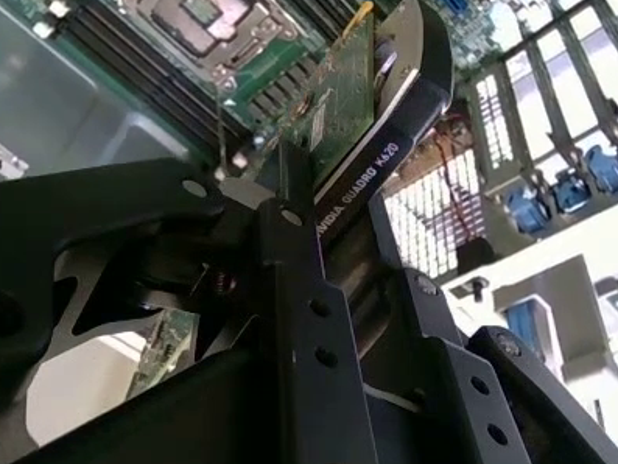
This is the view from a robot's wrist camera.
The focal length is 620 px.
For this image, determine the depth of pixel column 215, row 340. Tell me briefly.
About 4.5 in from the camera.
Quick one: depth of pixel column 190, row 209? Tell me briefly.
4.0 in from the camera.
Depth check: which is nearer the camera, pixel column 47, row 2 or pixel column 393, row 450? Answer in a sentence.
The closer one is pixel column 393, row 450.
the depth at pixel column 310, row 307? Answer in a sentence.
The camera is 3.6 in from pixel column 310, row 307.
Please compute the straight-line distance between pixel column 215, row 340 and pixel column 393, row 450. Tell me briefly.
1.8 in or so.
How much distance separates the camera from pixel column 595, row 214? Tell me briefly.
10.2 in from the camera.
